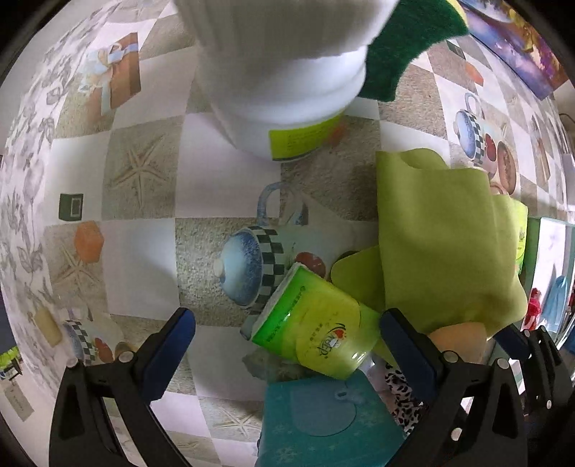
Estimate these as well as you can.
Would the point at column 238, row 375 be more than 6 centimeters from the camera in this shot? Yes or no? yes
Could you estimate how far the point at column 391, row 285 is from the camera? around 10.1 centimeters
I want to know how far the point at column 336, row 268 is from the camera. around 12.2 centimeters
